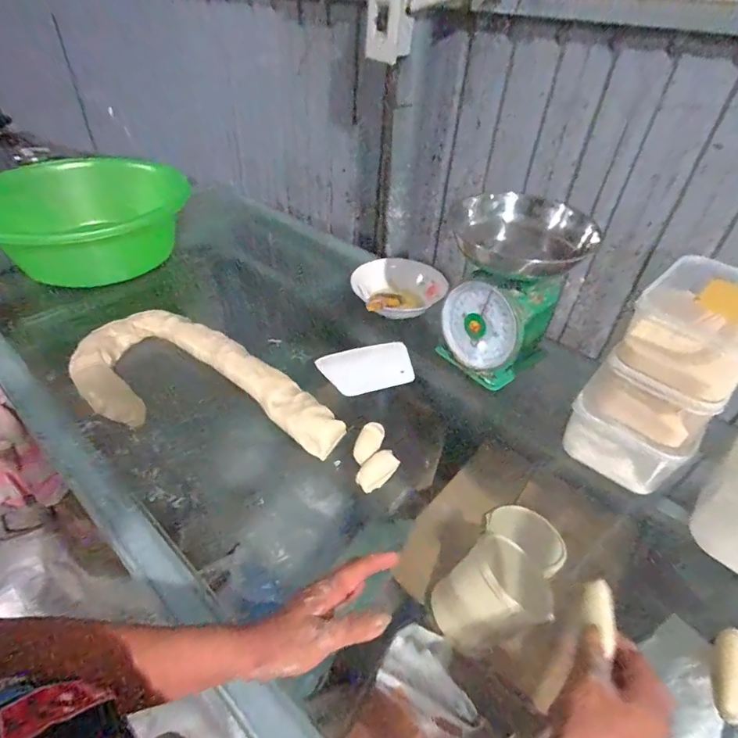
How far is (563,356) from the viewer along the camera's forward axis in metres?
1.07

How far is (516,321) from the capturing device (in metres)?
0.64

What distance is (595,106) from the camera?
0.82m

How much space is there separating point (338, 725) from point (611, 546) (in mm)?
709

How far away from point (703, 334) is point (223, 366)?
0.60 meters

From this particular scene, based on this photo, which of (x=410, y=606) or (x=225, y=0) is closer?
(x=410, y=606)

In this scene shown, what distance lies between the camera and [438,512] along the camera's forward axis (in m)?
1.13

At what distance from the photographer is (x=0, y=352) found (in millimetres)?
1067

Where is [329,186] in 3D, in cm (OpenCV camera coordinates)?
(-11.3, -52.4, 129.4)

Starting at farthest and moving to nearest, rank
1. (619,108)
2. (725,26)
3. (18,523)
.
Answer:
(18,523) → (619,108) → (725,26)

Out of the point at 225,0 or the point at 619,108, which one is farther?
the point at 225,0

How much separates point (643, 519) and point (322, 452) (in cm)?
85.7

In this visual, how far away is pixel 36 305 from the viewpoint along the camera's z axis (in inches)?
39.31

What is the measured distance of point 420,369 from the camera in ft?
3.70

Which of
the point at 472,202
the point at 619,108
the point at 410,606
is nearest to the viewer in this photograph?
the point at 619,108

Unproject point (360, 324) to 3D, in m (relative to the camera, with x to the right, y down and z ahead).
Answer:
(-0.023, -0.112, 1.142)

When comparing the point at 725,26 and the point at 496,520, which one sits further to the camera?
the point at 496,520

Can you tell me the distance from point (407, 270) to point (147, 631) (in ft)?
2.25

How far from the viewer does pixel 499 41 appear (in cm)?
83.3

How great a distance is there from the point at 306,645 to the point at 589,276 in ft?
2.87

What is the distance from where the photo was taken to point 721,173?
73.8 cm

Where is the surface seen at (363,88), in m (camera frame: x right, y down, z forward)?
(-0.013, -0.693, 1.116)

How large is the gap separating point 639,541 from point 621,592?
0.397 ft
